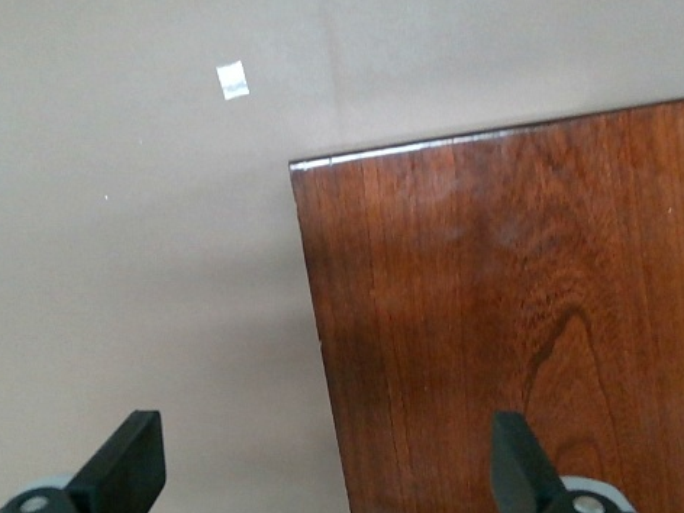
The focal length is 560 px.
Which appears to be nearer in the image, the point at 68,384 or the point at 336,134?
the point at 336,134

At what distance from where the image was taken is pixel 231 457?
58.7 cm

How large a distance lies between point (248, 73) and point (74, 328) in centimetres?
30.4

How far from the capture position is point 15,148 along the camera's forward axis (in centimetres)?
51.9

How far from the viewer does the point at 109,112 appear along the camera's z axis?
51.3cm

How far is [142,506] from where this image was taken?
0.454 feet

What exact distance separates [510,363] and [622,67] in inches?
12.85

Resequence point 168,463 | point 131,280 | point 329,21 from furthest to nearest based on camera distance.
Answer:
point 168,463 → point 131,280 → point 329,21

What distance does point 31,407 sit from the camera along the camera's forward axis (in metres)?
0.572

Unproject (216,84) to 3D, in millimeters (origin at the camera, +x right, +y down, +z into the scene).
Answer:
(-115, -157, 509)

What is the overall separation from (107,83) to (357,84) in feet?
0.752

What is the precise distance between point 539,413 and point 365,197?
175 mm

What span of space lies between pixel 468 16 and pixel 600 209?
256 millimetres

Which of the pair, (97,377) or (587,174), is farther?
(97,377)

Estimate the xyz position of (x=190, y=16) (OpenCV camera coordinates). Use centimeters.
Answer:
(-13.6, -21.6, 49.7)

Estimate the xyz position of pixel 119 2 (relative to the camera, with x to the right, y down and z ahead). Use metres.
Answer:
(-0.200, -0.228, 0.493)

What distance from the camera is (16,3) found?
0.492 meters

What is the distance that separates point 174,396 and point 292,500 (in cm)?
16.8

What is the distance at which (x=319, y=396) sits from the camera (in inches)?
22.54

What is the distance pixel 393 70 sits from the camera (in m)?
0.509

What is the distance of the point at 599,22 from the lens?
19.78 inches

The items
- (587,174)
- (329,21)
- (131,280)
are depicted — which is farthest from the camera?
(131,280)

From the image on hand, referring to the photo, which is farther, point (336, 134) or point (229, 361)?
point (229, 361)
